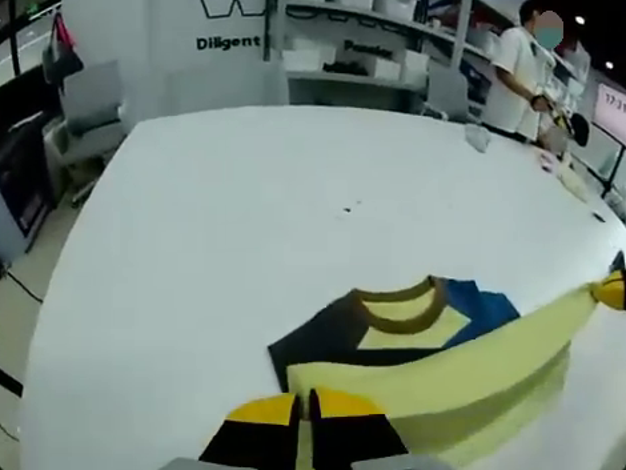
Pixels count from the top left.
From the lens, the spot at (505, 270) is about 40.5 centimetres away.
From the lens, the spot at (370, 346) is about 27.7 centimetres away.
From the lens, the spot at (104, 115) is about 147.5 centimetres away.
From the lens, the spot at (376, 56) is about 236.7 centimetres away.
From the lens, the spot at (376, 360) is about 26.6 centimetres away.
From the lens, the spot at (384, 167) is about 60.5 centimetres away.
